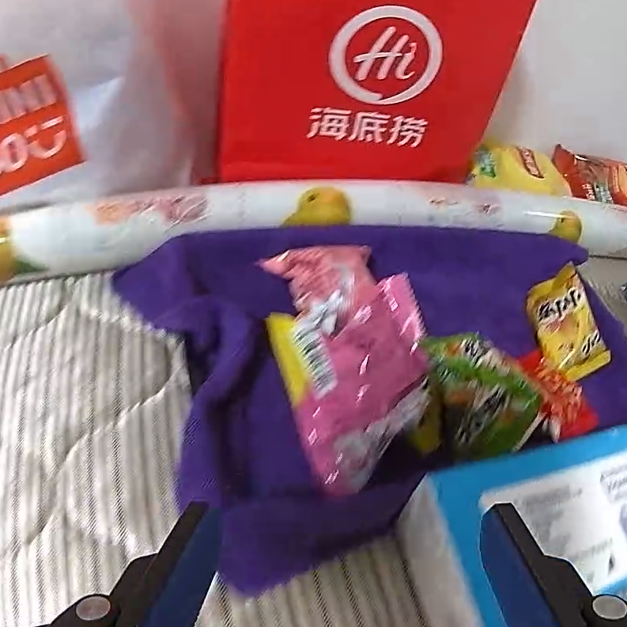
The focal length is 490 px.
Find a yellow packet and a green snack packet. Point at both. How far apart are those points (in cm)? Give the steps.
Yellow packet: at (558, 310), depth: about 33.7 cm
Green snack packet: at (492, 406), depth: about 25.0 cm
Offset in the image plane: about 10.4 cm
Depth offset = 33.7 - 25.0 = 8.7 cm
Total distance = sqrt(offset in the image plane^2 + depth offset^2) = sqrt(10.4^2 + 8.7^2) = 13.6 cm
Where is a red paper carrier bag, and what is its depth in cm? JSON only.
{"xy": [374, 28], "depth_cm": 27.5}
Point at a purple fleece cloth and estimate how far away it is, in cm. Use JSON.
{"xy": [202, 288], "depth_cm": 29.9}
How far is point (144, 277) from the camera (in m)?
0.302
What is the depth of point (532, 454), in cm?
23.2
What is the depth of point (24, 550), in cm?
20.1
